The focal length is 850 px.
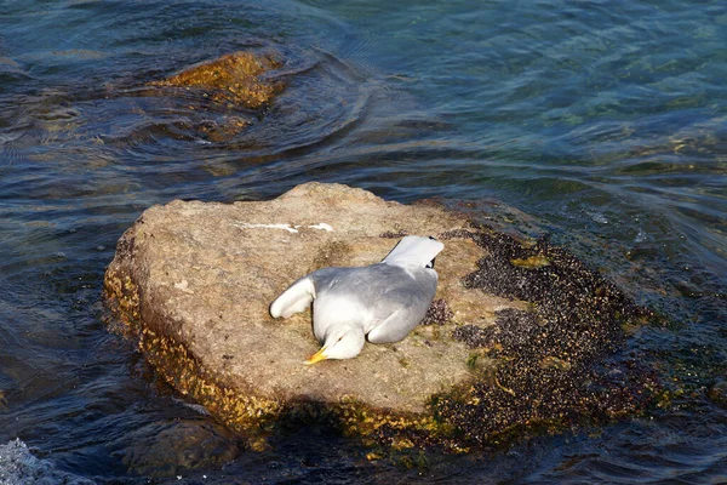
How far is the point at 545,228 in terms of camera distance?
7.85 metres

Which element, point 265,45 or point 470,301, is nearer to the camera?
point 470,301

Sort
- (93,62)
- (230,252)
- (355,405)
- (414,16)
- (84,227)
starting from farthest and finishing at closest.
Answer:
1. (414,16)
2. (93,62)
3. (84,227)
4. (230,252)
5. (355,405)

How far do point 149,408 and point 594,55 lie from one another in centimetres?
931

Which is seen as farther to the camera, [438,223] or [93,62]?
[93,62]

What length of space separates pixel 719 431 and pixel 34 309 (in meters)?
5.07

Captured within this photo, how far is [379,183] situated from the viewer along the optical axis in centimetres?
923

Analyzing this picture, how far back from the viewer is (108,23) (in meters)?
13.3

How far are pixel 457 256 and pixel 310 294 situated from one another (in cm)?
143

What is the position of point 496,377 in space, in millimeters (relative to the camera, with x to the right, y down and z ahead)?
(856, 872, 5504)

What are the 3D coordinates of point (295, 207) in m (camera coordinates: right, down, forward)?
(-0.57, -0.29, 7.09)

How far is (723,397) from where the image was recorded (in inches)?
225

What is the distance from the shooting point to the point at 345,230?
22.4 ft

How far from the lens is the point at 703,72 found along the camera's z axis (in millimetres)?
11953

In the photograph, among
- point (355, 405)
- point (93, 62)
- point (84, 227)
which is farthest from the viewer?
point (93, 62)

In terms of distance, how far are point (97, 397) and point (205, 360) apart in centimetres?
86

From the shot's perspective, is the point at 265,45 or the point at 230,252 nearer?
the point at 230,252

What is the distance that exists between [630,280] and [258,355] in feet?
10.7

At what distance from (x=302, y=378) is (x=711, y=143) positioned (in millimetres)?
6849

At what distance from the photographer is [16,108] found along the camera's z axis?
10.6 m

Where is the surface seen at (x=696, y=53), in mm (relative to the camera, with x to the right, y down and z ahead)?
(4846, -2745, 12430)

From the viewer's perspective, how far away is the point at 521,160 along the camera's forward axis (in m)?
9.85

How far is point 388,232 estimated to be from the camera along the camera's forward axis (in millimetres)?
6891
